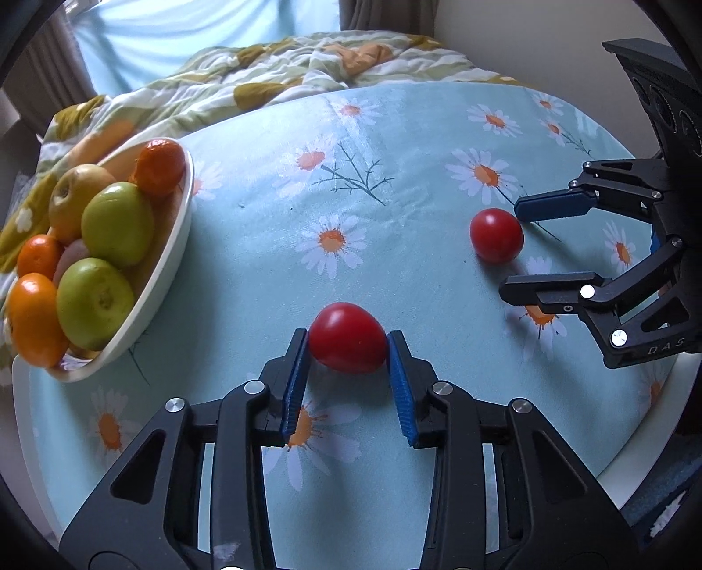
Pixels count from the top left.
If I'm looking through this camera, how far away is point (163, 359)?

4.8 in.

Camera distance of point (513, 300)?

4.8 in.

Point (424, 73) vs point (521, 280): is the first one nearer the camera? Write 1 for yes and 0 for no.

0

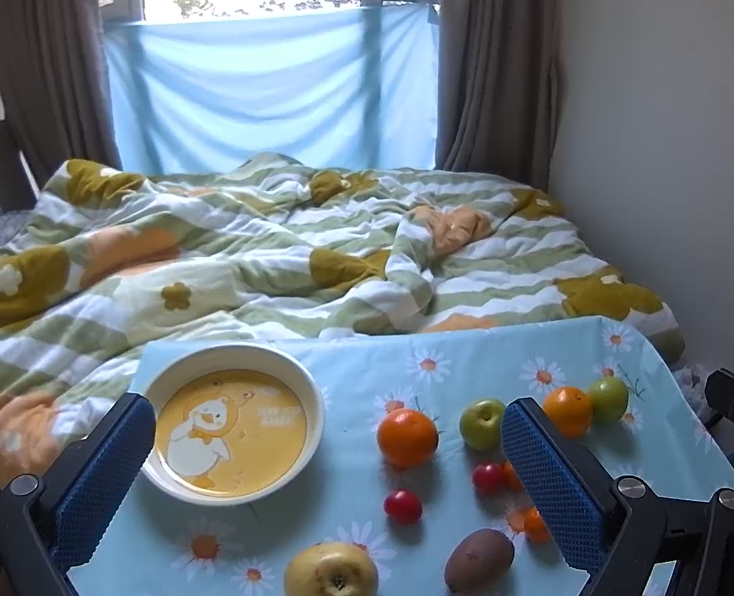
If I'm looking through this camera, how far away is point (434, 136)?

63.2 in.

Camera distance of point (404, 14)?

50.4 in.

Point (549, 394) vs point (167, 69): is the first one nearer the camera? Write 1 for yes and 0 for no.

1

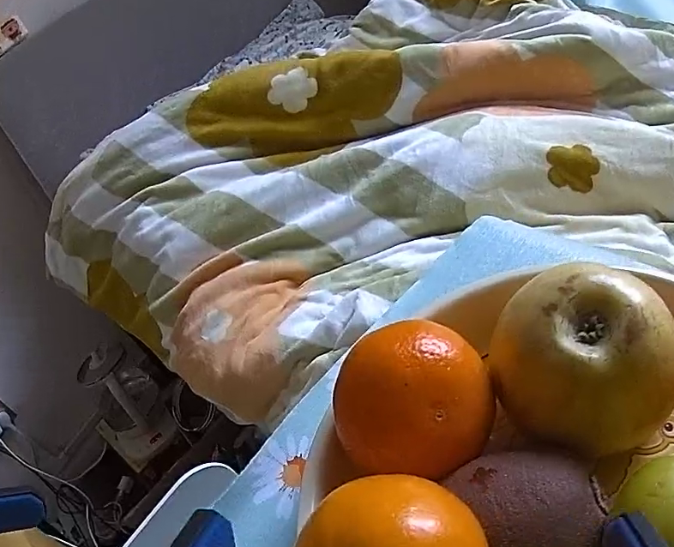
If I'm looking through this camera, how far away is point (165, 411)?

42.8 in.

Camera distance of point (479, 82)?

27.7 in.

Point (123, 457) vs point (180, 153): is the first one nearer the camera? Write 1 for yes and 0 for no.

0

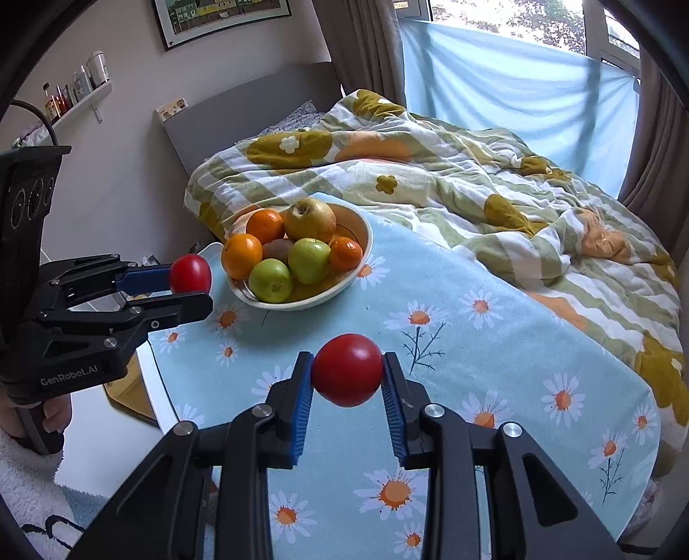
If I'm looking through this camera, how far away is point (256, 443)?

2.6 in.

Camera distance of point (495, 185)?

28.5 in.

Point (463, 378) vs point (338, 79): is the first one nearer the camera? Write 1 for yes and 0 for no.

1

